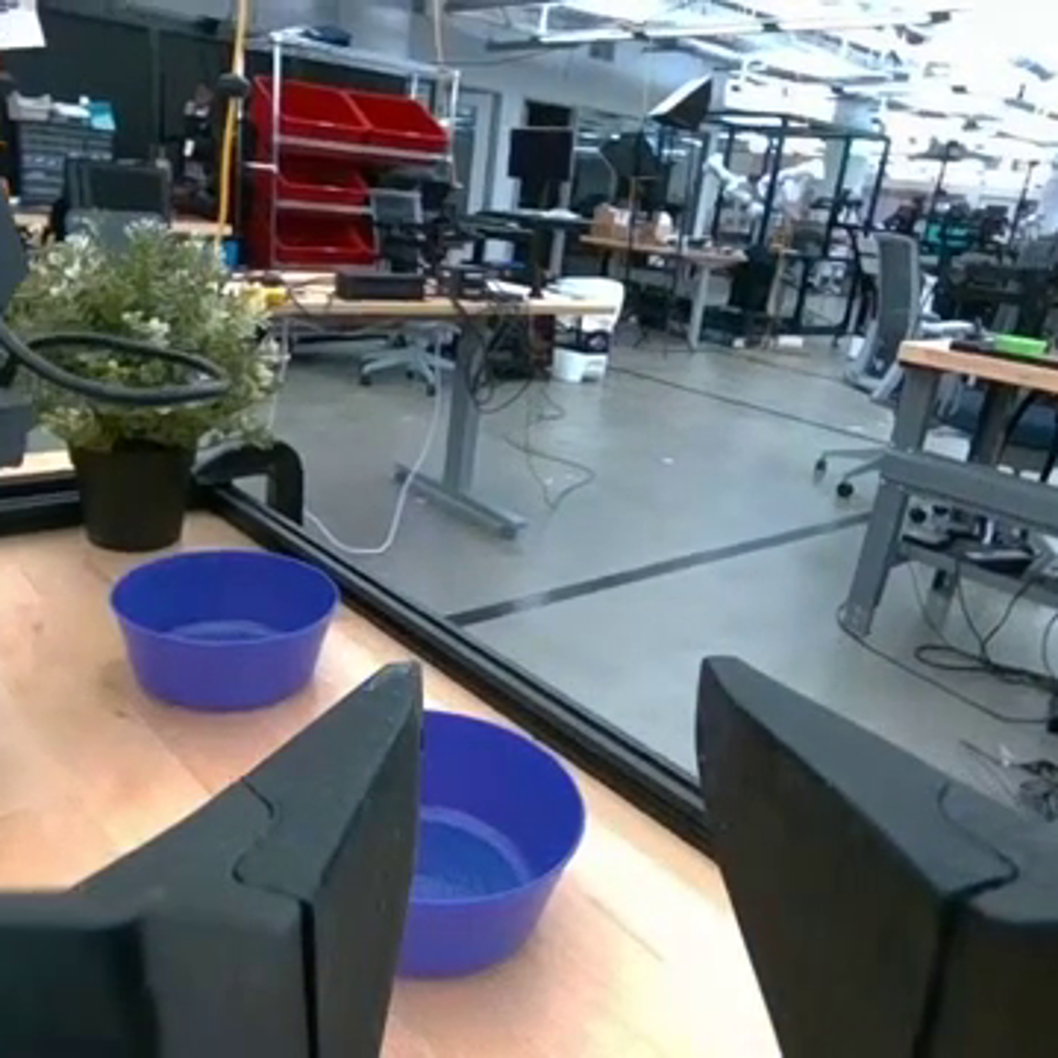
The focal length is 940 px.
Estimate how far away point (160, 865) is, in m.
0.060
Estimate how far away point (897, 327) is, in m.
3.539
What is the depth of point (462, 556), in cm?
302.2
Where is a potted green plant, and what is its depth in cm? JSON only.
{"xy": [151, 292], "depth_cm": 58.5}
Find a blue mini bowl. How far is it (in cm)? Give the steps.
Position in the image: (504, 806)
Edges: (484, 967), (508, 730)
Span in the image = √((508 - 484)² + (967 - 730)²) = 238 px
Physical span ≈ 9.9 cm
Distance = focal length × physical span / span in the image = 940 × 9.9 / 238 = 39.1 cm
